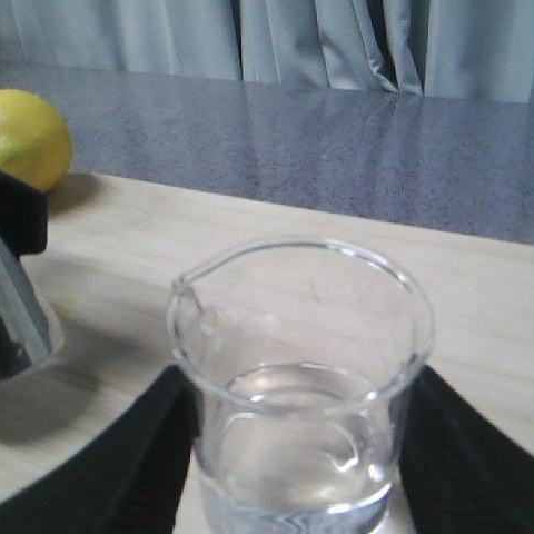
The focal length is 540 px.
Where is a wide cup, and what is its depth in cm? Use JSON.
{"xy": [303, 336], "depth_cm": 13.4}
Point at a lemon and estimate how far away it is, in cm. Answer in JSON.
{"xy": [26, 141], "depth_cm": 30.4}
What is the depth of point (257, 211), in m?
0.318
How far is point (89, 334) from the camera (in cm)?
22.5
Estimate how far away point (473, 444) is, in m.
0.083
